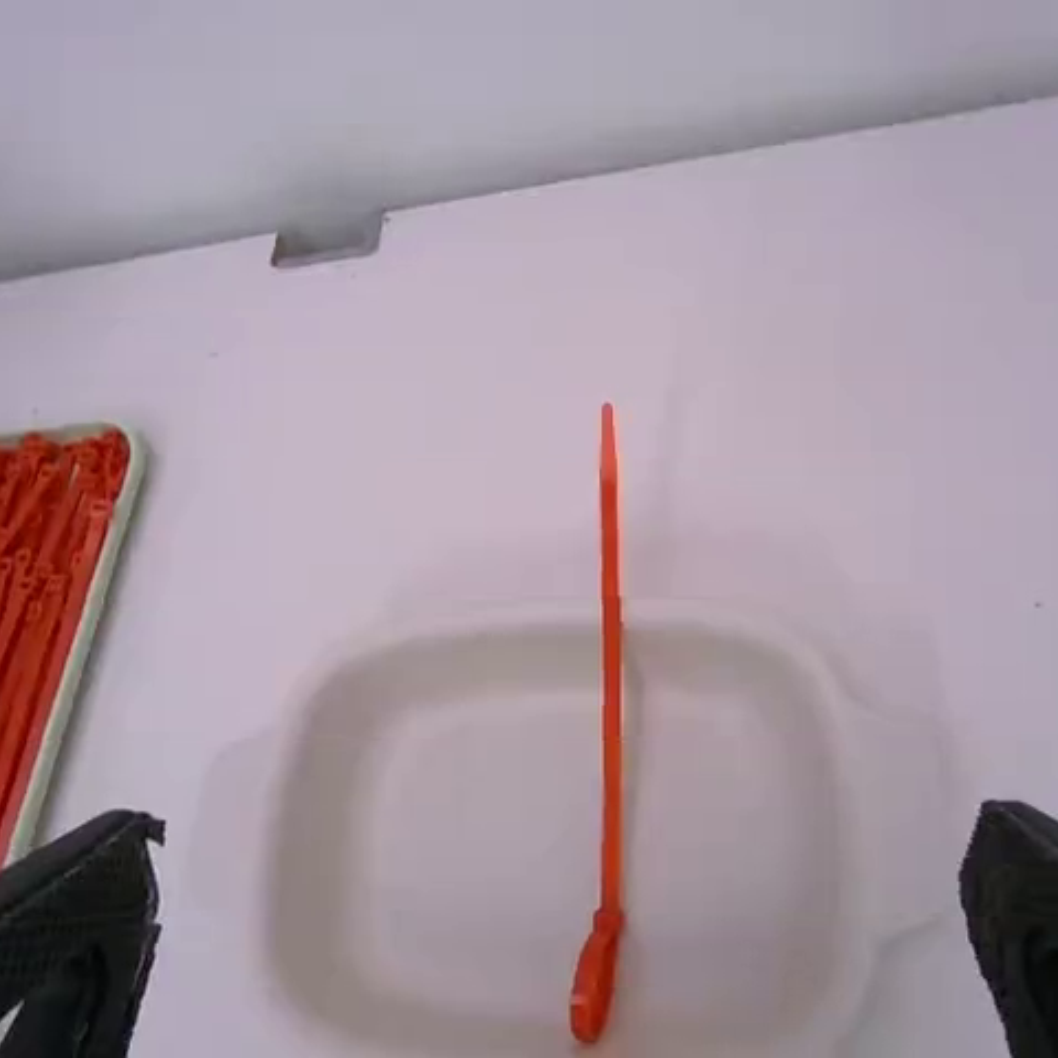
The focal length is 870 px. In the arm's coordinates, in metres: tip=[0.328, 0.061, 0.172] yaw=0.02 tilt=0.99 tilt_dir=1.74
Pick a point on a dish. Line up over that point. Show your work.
Dish: pixel (428, 847)
Going straight down, the gripper lands at: (714, 968)
Gap right in the image ≈ -0.098 m
Gap up in the image ≈ 0.041 m
Image right, in the arm's axes = (cos(yaw), sin(yaw)) = (cos(0.02), sin(0.02)) = (1.000, 0.020)
Image up, in the arm's axes = (-sin(yaw), cos(yaw)) = (-0.020, 1.000)
Move = gap right * image right + gap up * image up = -0.098 * (1.000, 0.020) + 0.041 * (-0.020, 1.000) = (-0.099, 0.039) m
Target = tip + move = (0.328, 0.061) + (-0.099, 0.039) = (0.229, 0.100) m
Length of the move = sqrt((-0.099)^2 + 0.039^2) = 0.106 m
Already lined up (within 0.02 m)? 0.106 >= 0.02, so no
